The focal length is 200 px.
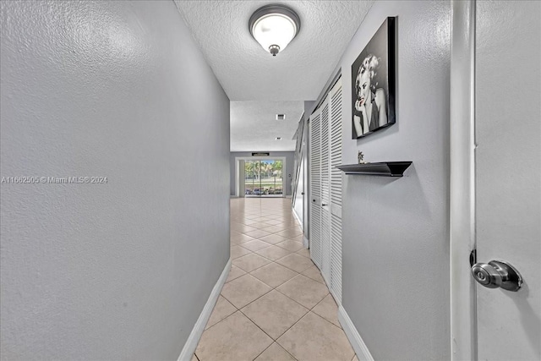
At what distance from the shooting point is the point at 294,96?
2.44m

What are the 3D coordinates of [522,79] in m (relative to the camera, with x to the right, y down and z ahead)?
(0.58, -0.23, 0.46)

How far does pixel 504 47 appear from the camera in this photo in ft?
1.60

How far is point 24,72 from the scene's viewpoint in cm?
44

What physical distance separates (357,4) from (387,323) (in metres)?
1.72

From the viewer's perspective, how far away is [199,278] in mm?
1495

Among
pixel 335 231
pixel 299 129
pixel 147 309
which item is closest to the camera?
pixel 147 309

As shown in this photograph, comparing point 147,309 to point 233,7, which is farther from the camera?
point 233,7

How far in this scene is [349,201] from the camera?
58.4 inches

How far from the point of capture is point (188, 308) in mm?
1283

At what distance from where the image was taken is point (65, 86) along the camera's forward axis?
20.3 inches

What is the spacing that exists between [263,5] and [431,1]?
0.81m

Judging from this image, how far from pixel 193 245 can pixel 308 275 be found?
5.10ft

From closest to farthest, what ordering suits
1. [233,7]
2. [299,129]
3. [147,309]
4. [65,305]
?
[65,305], [147,309], [233,7], [299,129]

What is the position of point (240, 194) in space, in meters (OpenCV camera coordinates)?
(-1.61, 0.77, 10.65)

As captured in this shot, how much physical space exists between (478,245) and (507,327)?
19cm

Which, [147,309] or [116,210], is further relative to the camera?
[147,309]

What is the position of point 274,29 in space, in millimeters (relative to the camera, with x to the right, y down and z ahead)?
(23, -896, 1176)

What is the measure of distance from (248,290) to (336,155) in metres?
1.61

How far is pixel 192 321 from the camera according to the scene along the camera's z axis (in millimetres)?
1347

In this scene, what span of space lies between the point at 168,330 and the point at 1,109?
3.71 feet

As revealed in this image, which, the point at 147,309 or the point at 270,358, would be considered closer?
the point at 147,309

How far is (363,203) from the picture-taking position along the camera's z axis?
4.17 ft
